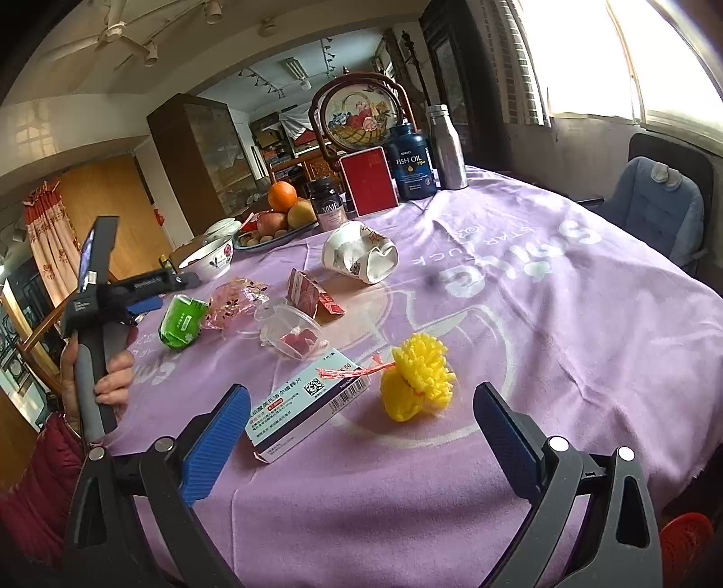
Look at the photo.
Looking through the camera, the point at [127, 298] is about 7.4 in away.
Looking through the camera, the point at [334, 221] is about 21.7 in away.
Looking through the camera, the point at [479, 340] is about 8.5 in away.
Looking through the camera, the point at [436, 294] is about 11.1 in away.
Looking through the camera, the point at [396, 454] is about 6.3 in away.
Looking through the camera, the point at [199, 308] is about 14.3 in away.
